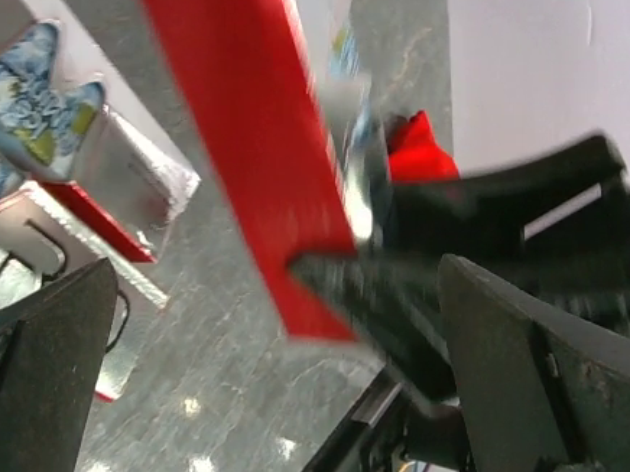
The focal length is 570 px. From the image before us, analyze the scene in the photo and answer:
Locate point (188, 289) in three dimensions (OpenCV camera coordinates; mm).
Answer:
(-70, 29, 310)

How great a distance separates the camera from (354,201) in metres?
0.186

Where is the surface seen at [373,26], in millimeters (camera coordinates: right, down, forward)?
(54, -194, 517)

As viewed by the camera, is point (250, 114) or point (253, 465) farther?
point (253, 465)

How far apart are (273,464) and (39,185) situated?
287 mm

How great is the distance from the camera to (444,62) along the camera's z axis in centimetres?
72.9

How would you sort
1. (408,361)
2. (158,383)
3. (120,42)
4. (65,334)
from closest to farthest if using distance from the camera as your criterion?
1. (65,334)
2. (408,361)
3. (120,42)
4. (158,383)

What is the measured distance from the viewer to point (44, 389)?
0.105 meters

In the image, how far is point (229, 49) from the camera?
0.462 feet

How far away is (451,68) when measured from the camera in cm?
77.8

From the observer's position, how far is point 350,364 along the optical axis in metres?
0.510

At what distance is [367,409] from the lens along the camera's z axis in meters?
0.546

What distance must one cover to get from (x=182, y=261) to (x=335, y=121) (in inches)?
6.64

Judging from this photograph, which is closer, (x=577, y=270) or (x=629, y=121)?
(x=577, y=270)

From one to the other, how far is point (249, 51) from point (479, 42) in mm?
694

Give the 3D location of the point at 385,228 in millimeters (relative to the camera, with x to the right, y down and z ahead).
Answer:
(27, -3, 219)

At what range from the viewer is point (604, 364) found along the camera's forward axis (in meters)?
0.081

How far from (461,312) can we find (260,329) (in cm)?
25.7

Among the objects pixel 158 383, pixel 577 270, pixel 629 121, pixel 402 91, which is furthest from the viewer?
pixel 629 121

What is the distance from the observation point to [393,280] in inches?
7.79

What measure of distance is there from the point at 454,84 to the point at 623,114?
211mm

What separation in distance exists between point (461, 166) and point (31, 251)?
71.1 centimetres

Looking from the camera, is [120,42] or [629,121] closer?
[120,42]
